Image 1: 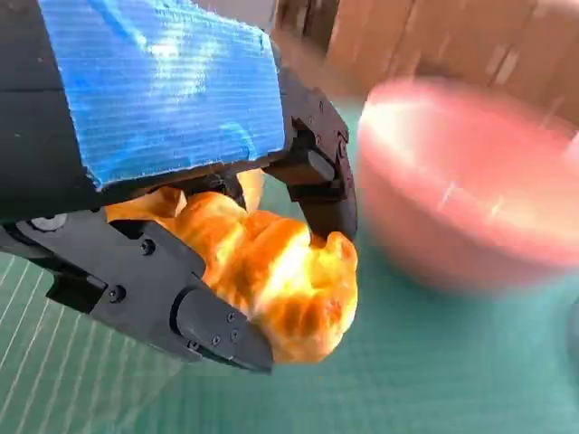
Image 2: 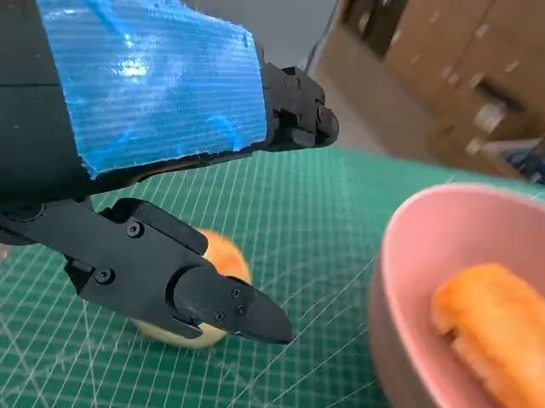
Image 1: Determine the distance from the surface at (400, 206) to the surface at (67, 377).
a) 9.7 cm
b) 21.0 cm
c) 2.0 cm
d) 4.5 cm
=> b) 21.0 cm
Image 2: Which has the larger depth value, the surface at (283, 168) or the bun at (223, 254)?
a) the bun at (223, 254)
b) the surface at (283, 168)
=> b) the surface at (283, 168)
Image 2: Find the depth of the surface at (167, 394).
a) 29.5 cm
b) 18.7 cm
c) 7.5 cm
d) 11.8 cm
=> b) 18.7 cm
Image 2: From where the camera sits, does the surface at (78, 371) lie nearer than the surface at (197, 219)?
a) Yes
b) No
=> a) Yes
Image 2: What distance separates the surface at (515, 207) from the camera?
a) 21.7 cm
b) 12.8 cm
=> a) 21.7 cm
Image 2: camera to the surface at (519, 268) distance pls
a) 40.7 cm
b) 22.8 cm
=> b) 22.8 cm
